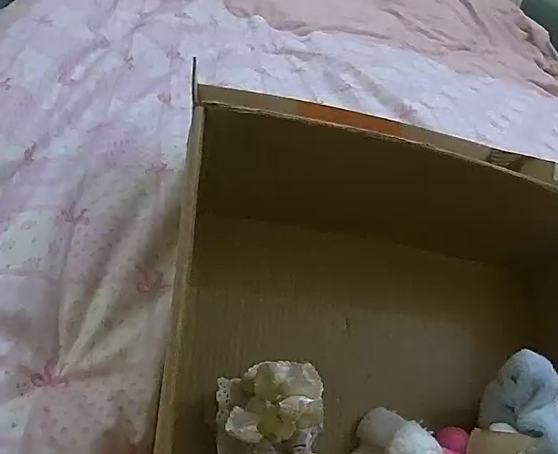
Need to know the nearer one: the surface at (10, 235) or the surface at (6, 378). Comparing the surface at (10, 235) and the surface at (6, 378), the smaller distance from the camera belongs to the surface at (6, 378).
What's the length of the vector from the surface at (353, 255) to the surface at (10, 235) in cm? In the real scene, the surface at (353, 255) and the surface at (10, 235) are separated by 24.2 cm, point to point.
depth of the surface at (51, 154)
In cm, please. From the lens, the surface at (51, 154) is about 39.7 cm away.
Guess how far the surface at (544, 156) is from the lens. In cm, please. From the lens, the surface at (544, 156) is about 74.0 cm away.
Range to the surface at (537, 375) in cm? The surface at (537, 375) has a depth from the camera of 26.3 cm.
